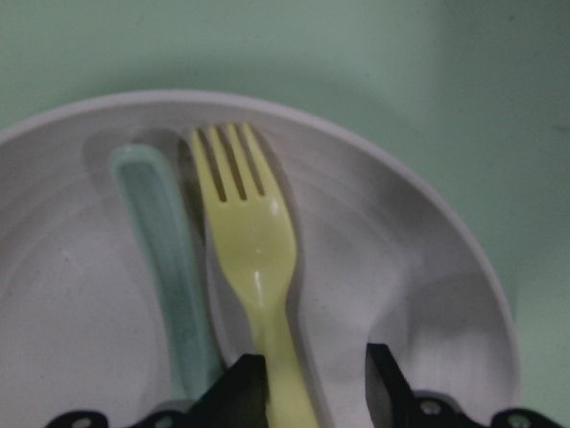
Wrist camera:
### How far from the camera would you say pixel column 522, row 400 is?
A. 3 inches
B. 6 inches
B.

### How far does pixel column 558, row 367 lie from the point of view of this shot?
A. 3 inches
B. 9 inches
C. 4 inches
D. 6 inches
D.

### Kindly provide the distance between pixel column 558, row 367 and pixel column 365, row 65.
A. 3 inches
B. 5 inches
B.

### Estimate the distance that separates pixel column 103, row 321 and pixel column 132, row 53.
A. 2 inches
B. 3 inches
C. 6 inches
B.

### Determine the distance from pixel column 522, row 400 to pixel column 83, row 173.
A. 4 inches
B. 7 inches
B.

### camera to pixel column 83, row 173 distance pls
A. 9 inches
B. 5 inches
B.

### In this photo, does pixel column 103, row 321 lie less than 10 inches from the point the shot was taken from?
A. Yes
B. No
A.

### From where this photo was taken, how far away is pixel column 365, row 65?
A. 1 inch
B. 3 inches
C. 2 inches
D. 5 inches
D.

